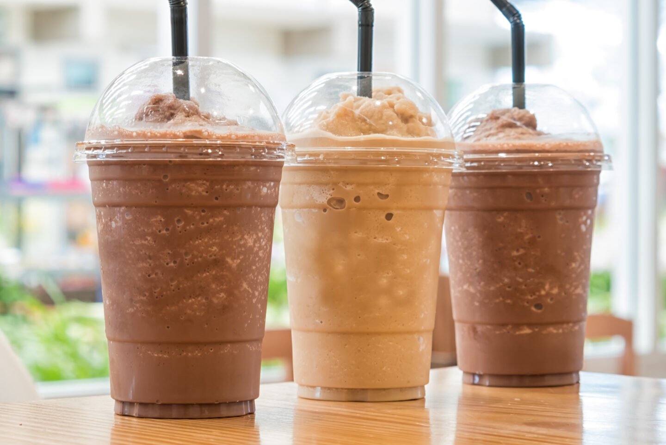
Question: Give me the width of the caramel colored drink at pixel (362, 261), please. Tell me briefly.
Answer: 8.0cm or so.

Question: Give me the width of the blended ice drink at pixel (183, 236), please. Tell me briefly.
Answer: 8.5cm or so.

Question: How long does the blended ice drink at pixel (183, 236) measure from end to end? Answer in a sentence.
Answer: It measures roughly 17.5cm.

